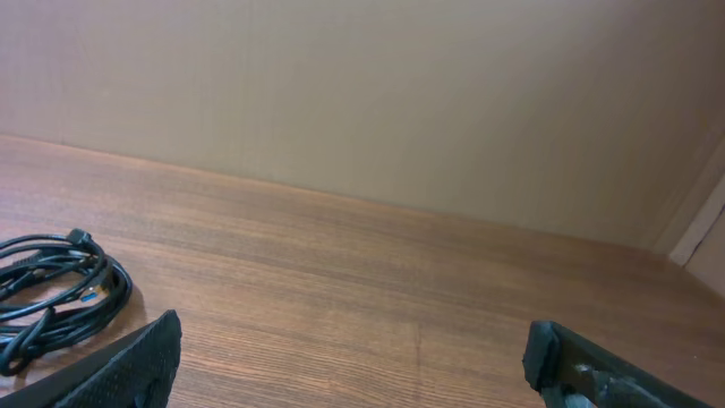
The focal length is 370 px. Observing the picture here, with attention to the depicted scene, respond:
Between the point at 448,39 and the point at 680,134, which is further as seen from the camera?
the point at 680,134

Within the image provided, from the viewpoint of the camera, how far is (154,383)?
0.083 meters

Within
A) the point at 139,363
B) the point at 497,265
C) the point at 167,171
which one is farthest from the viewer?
the point at 167,171

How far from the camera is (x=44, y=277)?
333 millimetres

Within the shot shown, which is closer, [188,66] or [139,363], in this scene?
[139,363]

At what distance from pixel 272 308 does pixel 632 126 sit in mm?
600

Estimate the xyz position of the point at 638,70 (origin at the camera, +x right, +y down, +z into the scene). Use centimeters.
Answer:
(41.5, -19.6, 54.0)

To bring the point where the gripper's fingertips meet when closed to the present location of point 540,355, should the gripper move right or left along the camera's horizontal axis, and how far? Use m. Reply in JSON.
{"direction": "right", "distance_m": 0.046}

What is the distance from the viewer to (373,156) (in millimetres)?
612

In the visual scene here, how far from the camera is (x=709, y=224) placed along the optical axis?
59.9cm

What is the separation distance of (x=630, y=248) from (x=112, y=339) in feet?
2.521

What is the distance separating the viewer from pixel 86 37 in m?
0.560

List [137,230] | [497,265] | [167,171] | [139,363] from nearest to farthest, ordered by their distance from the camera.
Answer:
[139,363] < [137,230] < [497,265] < [167,171]

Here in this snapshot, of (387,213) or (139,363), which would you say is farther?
(387,213)

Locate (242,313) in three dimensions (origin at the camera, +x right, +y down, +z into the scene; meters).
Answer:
(-0.110, 0.105, 0.348)

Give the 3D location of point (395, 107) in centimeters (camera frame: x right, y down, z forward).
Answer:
(5.8, -15.0, 57.7)

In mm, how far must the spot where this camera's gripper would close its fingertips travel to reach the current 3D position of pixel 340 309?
291

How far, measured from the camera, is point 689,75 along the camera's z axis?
1.772 feet

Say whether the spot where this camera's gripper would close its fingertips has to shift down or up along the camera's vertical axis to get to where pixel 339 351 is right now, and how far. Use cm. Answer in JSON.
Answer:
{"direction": "down", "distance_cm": 9.8}

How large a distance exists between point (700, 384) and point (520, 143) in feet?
1.202

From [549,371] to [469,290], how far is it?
0.376 m

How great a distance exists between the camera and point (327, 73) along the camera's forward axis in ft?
1.844

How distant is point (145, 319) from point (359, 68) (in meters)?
0.430

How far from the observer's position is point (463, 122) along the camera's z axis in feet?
1.910

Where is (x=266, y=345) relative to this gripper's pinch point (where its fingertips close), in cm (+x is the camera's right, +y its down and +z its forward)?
(-8.0, 8.9, 22.4)

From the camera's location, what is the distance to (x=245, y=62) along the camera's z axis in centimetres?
56.2

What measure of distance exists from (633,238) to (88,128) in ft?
3.170
